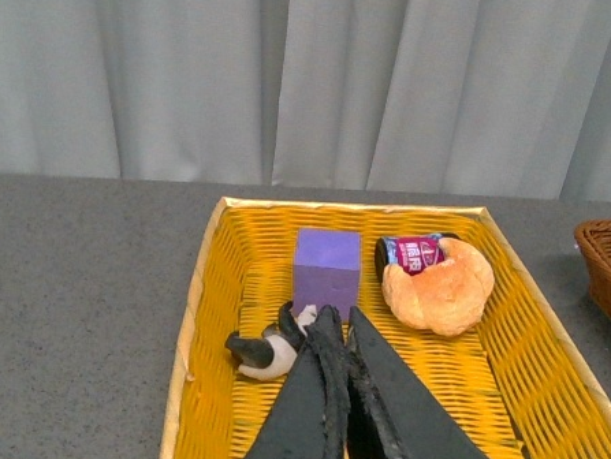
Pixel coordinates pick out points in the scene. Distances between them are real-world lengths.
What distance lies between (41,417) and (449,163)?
0.547 meters

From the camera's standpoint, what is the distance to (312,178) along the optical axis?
2.321ft

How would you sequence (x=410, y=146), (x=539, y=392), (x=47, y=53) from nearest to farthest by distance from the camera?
(x=539, y=392)
(x=47, y=53)
(x=410, y=146)

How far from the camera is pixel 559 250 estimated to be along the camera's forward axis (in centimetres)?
64.1

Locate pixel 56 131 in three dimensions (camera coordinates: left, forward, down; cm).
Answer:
(30.6, 65.6, -12.0)

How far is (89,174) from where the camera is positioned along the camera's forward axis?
27.15 inches

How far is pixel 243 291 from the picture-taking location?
1.723 feet

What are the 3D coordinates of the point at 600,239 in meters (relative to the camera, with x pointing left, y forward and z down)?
(-0.300, 0.566, 0.010)

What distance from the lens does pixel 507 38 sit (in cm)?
61.9

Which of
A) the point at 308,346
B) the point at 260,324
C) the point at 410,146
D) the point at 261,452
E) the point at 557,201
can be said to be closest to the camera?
the point at 261,452

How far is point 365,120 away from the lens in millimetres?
672

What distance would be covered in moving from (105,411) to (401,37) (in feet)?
1.550

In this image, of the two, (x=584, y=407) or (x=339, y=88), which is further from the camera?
(x=339, y=88)

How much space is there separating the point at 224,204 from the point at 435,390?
0.874 ft

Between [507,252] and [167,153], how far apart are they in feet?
1.381

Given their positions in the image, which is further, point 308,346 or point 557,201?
point 557,201

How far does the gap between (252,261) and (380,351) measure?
19.02 inches

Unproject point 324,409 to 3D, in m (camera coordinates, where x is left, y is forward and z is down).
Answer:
(-0.002, 0.072, 0.024)

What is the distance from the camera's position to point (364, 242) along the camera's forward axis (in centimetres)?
57.1

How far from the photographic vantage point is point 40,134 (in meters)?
0.659

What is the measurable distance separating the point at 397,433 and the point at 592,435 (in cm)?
35.8

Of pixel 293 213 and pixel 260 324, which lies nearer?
pixel 260 324

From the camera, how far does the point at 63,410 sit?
40.2 centimetres
